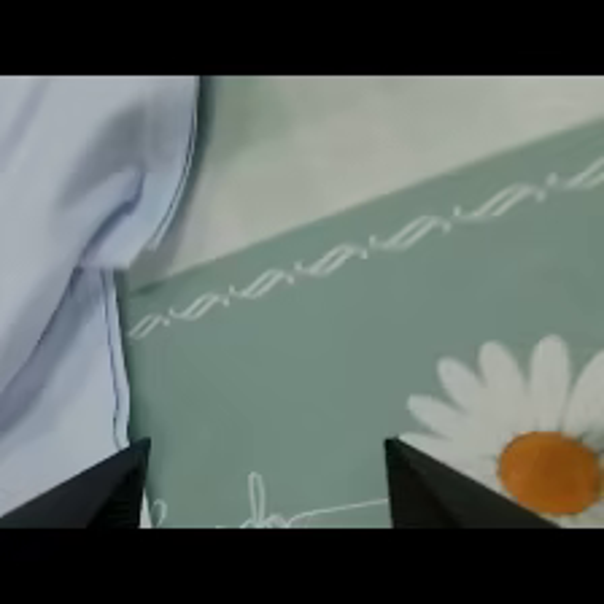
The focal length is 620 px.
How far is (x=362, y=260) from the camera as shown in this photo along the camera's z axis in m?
0.271

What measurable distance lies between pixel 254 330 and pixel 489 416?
0.371 ft

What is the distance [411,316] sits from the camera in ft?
0.881

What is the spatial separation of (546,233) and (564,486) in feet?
0.349

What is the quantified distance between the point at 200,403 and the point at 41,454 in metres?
0.125

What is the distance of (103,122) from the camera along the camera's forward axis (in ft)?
0.992

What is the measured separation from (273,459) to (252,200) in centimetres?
12.9

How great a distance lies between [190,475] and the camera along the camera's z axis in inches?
13.37

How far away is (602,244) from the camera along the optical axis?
0.237 meters

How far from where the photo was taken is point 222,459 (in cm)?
32.8

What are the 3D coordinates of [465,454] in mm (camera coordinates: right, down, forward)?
(90, 52, 274)

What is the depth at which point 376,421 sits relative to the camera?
287 mm

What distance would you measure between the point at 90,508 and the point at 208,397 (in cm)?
17.7

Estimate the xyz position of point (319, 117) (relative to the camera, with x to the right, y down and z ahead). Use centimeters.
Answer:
(2.5, -9.4, 26.5)

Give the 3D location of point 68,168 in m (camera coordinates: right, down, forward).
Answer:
(-0.099, -0.086, 0.317)

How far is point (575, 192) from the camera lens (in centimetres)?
23.6

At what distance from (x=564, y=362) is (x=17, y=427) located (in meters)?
0.308

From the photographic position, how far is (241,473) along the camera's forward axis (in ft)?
1.067
